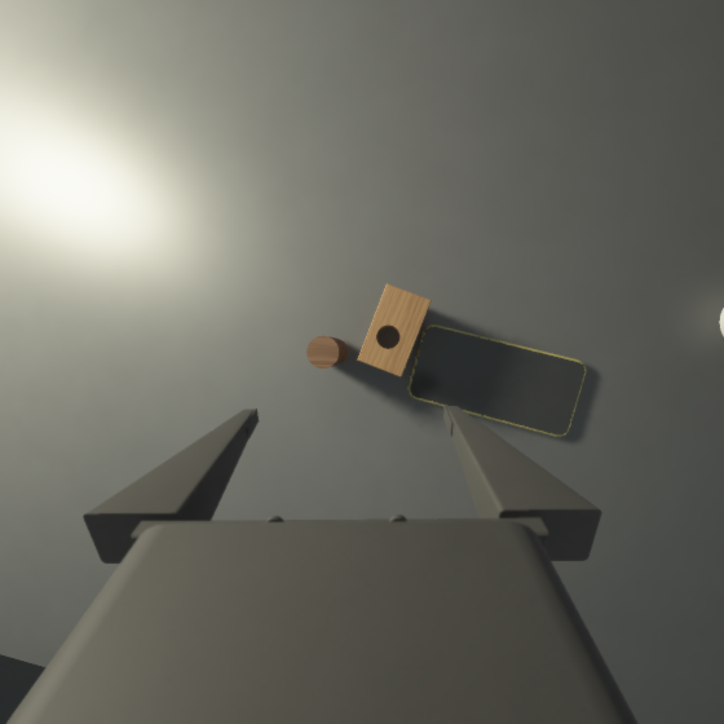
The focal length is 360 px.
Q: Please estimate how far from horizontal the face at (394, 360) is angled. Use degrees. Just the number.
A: 0
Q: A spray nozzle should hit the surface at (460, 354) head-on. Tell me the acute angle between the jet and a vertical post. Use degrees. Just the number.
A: 0
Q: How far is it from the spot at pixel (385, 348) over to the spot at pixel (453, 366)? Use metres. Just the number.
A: 0.07
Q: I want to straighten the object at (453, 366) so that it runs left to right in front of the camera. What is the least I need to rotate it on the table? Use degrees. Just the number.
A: 15
